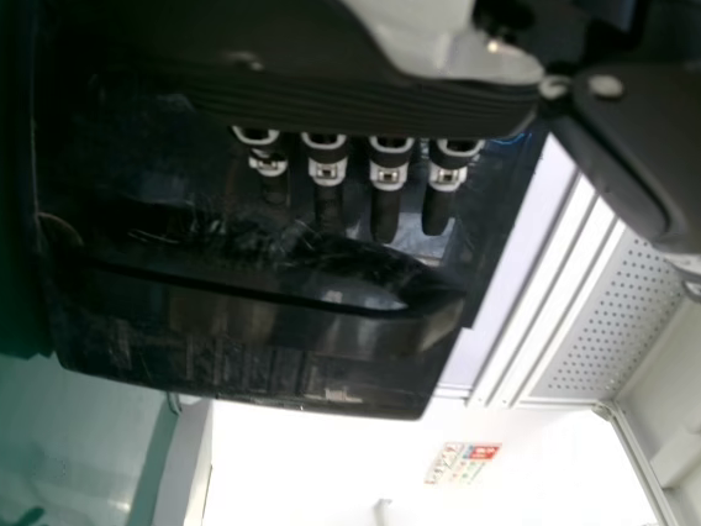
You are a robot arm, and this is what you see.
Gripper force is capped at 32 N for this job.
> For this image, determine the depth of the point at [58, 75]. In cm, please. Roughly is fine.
17 cm
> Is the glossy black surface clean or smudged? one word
Smudged
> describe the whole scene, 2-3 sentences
A shiny black panel with scuffs and reflections fills the upper left, with four dark and silver fittings in a row under a ribbed black part. To the right are pale metal rails and a perforated panel, and a black arm-like part comes in at the upper right corner. The bottom is very bright white with a small colourful printed label, and there's a greenish area at lower left.
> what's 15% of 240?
36
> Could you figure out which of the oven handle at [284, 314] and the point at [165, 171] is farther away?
the oven handle at [284, 314]
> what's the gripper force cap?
32 N
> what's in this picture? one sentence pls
A wrist-camera style view of a glossy black panel with a row of four dark and silver fittings, next to a bright white area with metal framing.
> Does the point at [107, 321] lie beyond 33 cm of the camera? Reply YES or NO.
NO
